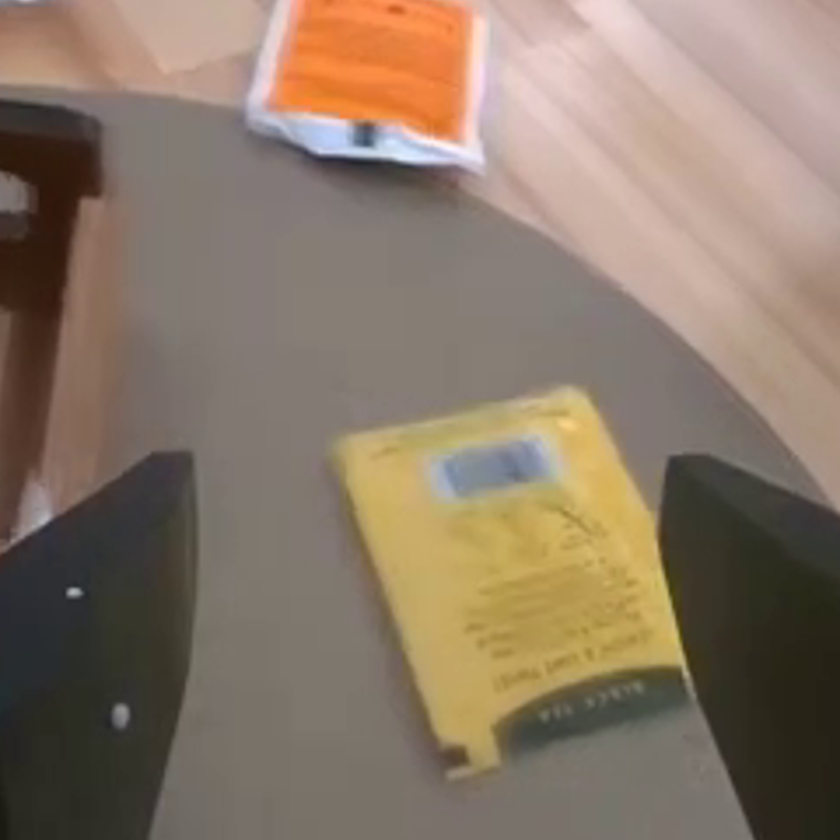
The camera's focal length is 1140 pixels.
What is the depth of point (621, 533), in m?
0.247
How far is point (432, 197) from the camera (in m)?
0.306
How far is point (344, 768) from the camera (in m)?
0.213
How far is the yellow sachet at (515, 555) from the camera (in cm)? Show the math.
Real size: about 7.1 cm
Edges: (464, 412), (578, 728)
Size in the image = sqrt((578 - 464)^2 + (728 - 412)^2) = 336 px
Distance from the camera = focal length * real size / size in the image = 1140 * 7.1 / 336 = 24.1 cm
